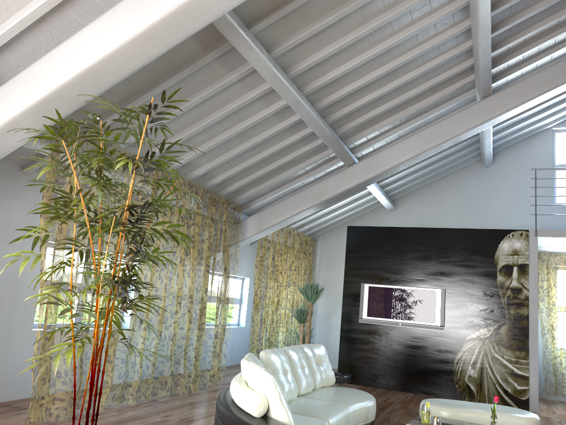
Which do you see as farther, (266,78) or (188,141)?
(188,141)

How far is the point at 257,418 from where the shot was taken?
2.82m

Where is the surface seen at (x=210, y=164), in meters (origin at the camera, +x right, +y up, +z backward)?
(-0.90, 0.60, -6.11)

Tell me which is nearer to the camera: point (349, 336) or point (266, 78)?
point (266, 78)

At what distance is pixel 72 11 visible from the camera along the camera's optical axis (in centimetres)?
349

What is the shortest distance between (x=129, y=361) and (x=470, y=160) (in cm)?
717

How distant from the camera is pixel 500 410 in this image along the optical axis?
470 cm

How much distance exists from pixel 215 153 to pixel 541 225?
628cm

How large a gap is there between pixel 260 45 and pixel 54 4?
1.67 m

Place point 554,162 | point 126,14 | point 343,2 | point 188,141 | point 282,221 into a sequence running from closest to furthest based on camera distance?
point 126,14 < point 343,2 < point 188,141 < point 282,221 < point 554,162

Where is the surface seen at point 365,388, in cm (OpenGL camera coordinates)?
(127, -273, -761)

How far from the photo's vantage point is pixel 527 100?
628 cm

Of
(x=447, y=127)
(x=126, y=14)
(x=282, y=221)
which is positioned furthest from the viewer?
(x=282, y=221)

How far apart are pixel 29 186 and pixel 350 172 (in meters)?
4.09

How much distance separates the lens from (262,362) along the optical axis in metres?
3.89

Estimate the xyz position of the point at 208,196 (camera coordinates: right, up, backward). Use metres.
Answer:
(-1.57, 0.33, -10.25)

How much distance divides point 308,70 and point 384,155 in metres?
2.23

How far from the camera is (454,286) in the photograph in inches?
302

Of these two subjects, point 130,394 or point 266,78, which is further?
point 130,394

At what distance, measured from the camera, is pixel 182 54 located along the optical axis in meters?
4.25

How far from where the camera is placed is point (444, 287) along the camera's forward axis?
7.71 metres

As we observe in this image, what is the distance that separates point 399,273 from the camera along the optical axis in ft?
26.3

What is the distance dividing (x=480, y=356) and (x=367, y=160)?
339 cm
